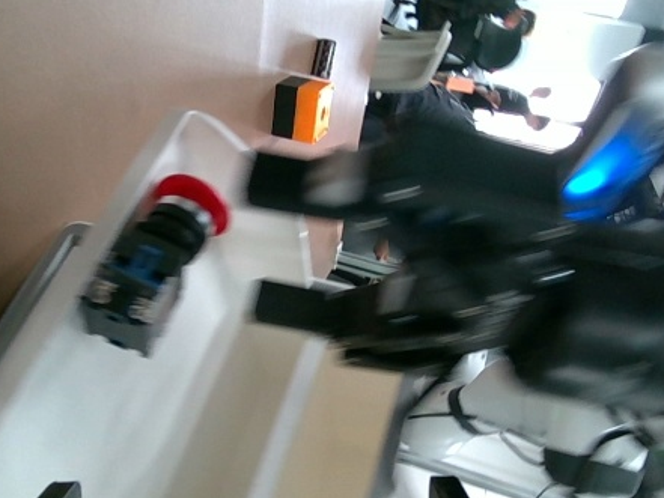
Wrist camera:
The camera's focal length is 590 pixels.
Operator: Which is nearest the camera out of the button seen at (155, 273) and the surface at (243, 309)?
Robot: the button seen at (155, 273)
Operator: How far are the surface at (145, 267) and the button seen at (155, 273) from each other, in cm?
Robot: 0.5 centimeters
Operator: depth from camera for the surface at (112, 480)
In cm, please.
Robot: 32.6 centimeters
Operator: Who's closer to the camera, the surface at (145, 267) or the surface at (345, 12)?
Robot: the surface at (145, 267)
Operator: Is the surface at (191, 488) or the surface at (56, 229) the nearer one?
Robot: the surface at (191, 488)
